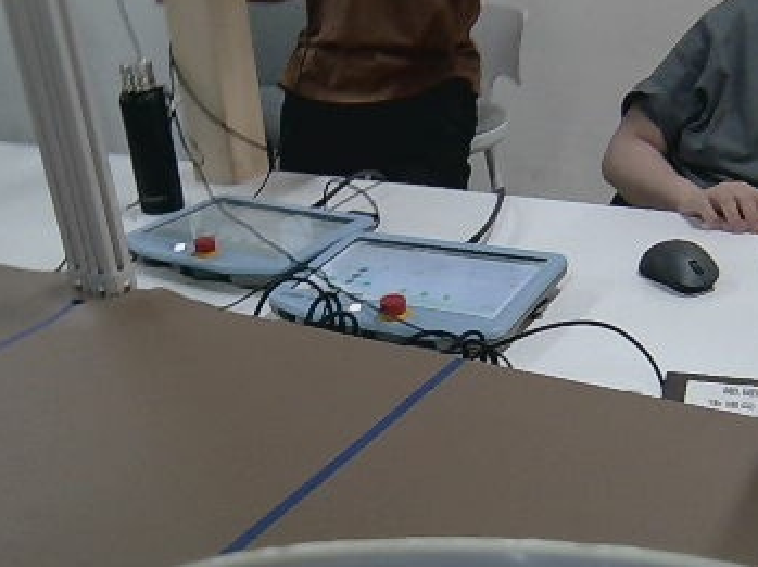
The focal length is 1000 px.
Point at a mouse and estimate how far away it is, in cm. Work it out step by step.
Pixel: (676, 266)
Edge pixels: (648, 249), (716, 283)
Apparent span = sqrt((716 - 648)^2 + (283 - 249)^2) = 76 px
Actual span: about 9.4 cm
Depth = focal length * actual span / apparent span = 1000 * 9.4 / 76 = 123.7 cm
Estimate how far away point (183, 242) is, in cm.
135.4
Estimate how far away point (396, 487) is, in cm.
66.8
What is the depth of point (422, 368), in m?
0.815
